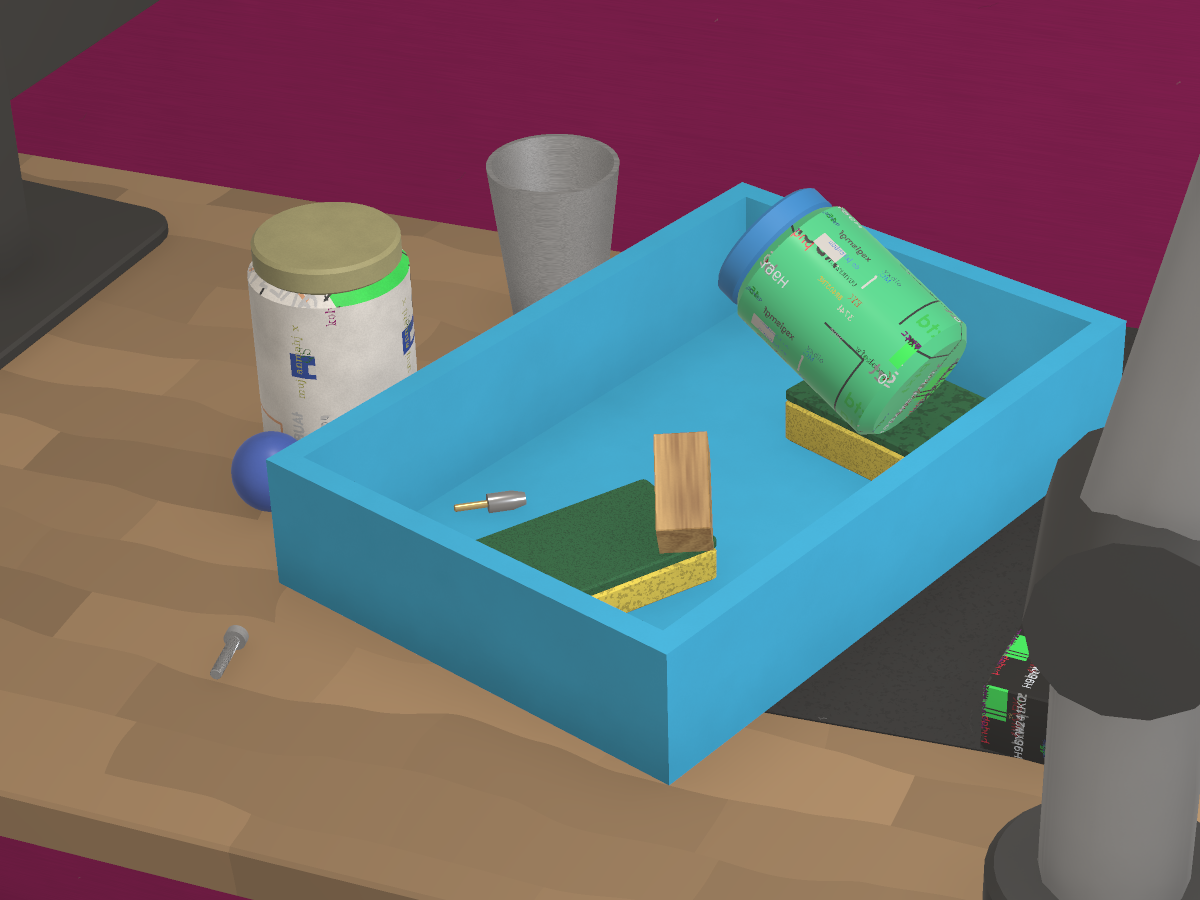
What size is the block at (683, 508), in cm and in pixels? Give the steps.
Physical size ≈ 5.9 cm
Edge pixels: (680, 433), (685, 551)
Size in the image = √((685 − 680)² + (551 − 433)²) = 118 px
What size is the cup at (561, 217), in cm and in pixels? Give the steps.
Physical size ≈ 6.8 cm
Edge pixels: (498, 229), (614, 208)
Size in the image = √((614 − 498)² + (229 − 208)²) = 118 px
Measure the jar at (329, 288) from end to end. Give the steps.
Physical size ≈ 11.5 cm
Edge pixels: (321, 202), (343, 413)
Size in the image = √((343 − 321)² + (413 − 202)²) = 212 px
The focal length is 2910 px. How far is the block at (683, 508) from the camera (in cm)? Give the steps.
Depth = focal length × physical size ÷ size in the image = 2910 × 5.9 ÷ 118 = 145.5 cm
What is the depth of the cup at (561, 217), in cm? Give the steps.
Depth = focal length × physical size ÷ size in the image = 2910 × 6.8 ÷ 118 = 167.7 cm
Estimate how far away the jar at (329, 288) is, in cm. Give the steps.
Depth = focal length × physical size ÷ size in the image = 2910 × 11.5 ÷ 212 = 157.9 cm
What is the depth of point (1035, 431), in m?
1.502
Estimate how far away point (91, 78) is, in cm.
214.1
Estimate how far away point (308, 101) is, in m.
2.079
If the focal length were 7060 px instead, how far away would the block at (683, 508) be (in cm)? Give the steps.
Depth = focal length × physical size ÷ size in the image = 7060 × 5.9 ÷ 118 = 353.0 cm
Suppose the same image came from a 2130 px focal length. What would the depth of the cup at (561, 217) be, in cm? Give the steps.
Depth = focal length × physical size ÷ size in the image = 2130 × 6.8 ÷ 118 = 122.7 cm
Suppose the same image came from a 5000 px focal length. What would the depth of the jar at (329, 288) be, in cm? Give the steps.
Depth = focal length × physical size ÷ size in the image = 5000 × 11.5 ÷ 212 = 271.2 cm
